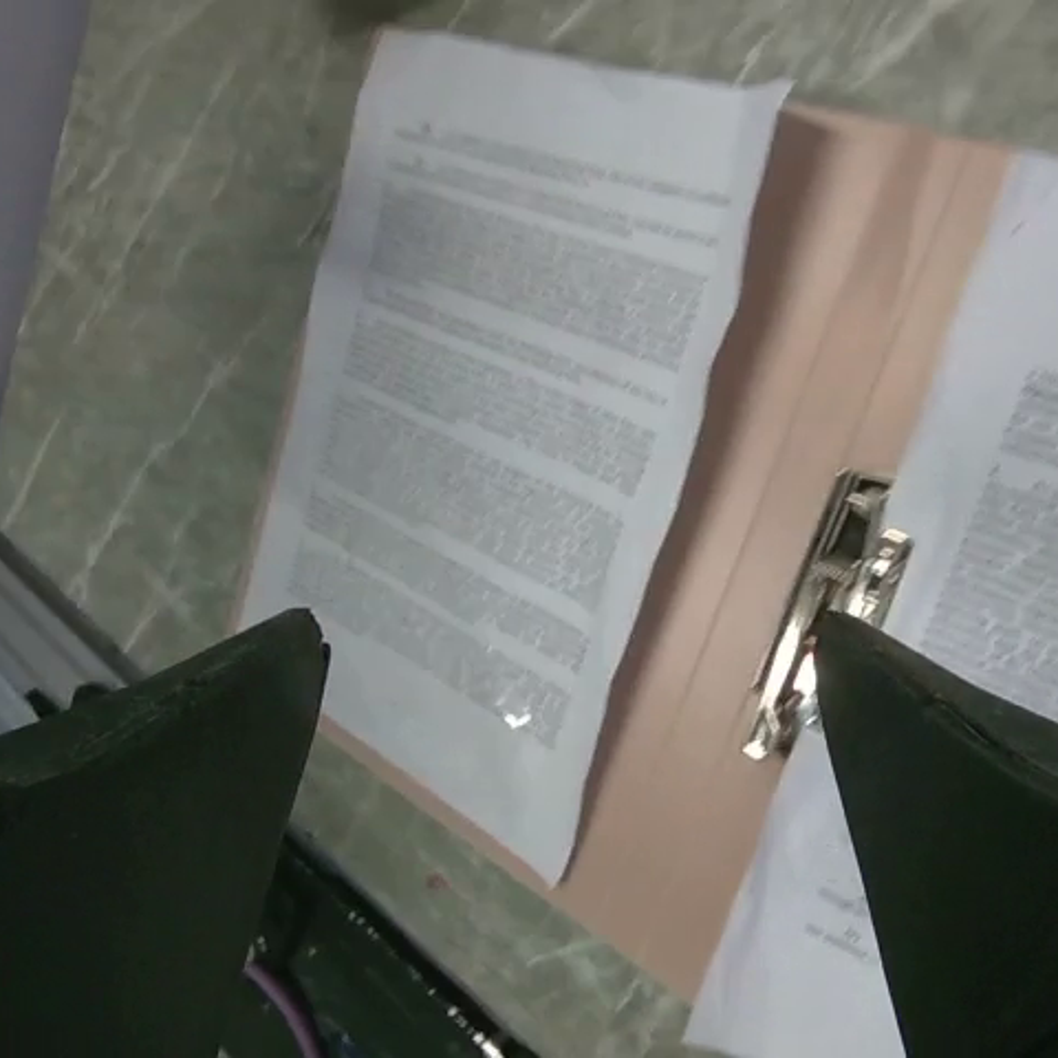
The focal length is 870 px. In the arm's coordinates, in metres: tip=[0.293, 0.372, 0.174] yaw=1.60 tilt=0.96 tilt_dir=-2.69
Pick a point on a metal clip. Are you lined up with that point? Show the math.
Metal clip: at (856, 560)
Going straight down, the gripper lands at: (830, 570)
Error right in the picture ≈ 0.009 m
Error up in the picture ≈ 0.004 m
Picture right, in the arm's axes = (cos(yaw), sin(yaw)) = (cos(1.60), sin(1.60)) = (-0.029, 1.000)
Picture up, in the arm's axes = (-sin(yaw), cos(yaw)) = (-1.000, -0.029)
Move = error right * picture right + error up * picture up = 0.009 * (-0.029, 1.000) + 0.004 * (-1.000, -0.029) = (-0.004, 0.009) m
New position = tip + move = (0.293, 0.372) + (-0.004, 0.009) = (0.289, 0.381) m
Length of the move = sqrt((-0.004)^2 + 0.009^2) = 0.010 m
Lined up (within 0.02 m)? 0.010 < 0.02, so yes
